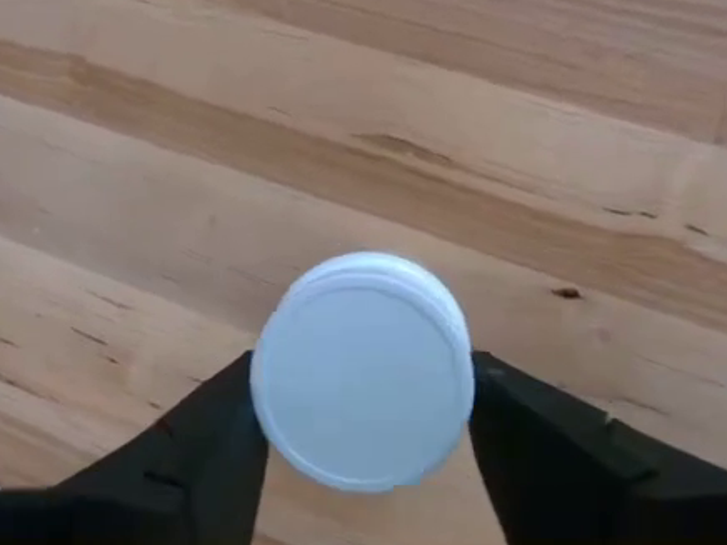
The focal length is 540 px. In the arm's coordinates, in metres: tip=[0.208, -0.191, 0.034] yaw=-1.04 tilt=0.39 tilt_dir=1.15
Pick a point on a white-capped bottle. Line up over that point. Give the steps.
White-capped bottle: pixel (362, 370)
Going straight down, the gripper lands at: (376, 370)
Error right in the picture ~ 0.001 m
Error up in the picture ~ 0.006 m
Picture right, in the arm's axes = (cos(yaw), sin(yaw)) = (cos(-1.04), sin(-1.04)) = (0.506, -0.862)
Picture up, in the arm's axes = (-sin(yaw), cos(yaw)) = (0.862, 0.506)
Move = error right * picture right + error up * picture up = 0.001 * (0.506, -0.862) + 0.006 * (0.862, 0.506) = (0.006, 0.002) m
New position = tip + move = (0.208, -0.191) + (0.006, 0.002) = (0.214, -0.189) m
Distance to move = sqrt(0.006**2 + 0.002**2) = 0.006 m
Lined up before the move (within 0.02 m)? 0.006 < 0.02, so yes
